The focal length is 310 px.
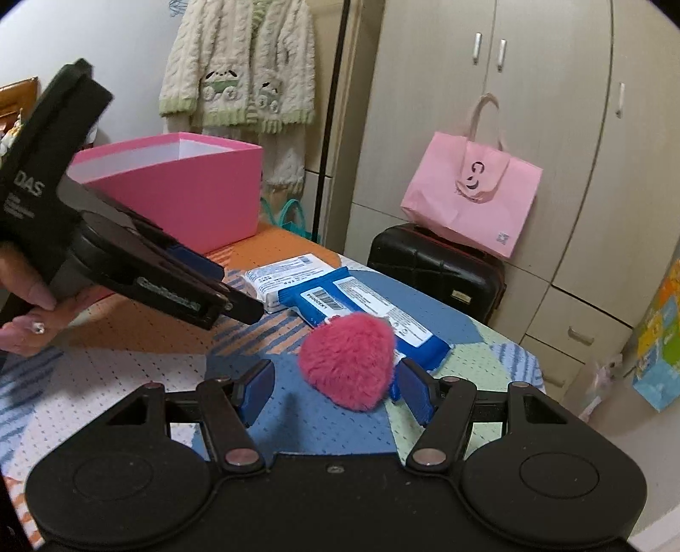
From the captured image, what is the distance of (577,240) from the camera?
68.0 cm

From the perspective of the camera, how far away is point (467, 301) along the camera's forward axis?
2.349 feet

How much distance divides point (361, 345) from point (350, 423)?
5.3 centimetres

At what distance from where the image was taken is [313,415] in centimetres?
18.5

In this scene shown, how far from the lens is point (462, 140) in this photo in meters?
0.72

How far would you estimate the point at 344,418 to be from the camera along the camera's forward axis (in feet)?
0.61

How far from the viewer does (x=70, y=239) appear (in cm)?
9.4

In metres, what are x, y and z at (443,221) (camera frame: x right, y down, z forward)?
(0.276, -0.185, 0.751)

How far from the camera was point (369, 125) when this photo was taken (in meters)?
0.90

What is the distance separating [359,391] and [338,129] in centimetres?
114.9

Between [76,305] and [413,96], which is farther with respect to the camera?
[413,96]

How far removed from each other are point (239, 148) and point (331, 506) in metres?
0.38

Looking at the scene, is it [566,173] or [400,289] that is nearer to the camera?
[400,289]

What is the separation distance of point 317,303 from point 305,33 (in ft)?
3.68

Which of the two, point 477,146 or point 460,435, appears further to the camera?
point 477,146

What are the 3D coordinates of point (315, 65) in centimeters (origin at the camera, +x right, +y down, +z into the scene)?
(-7.1, -88.3, 98.5)

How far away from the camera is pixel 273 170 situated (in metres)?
1.21
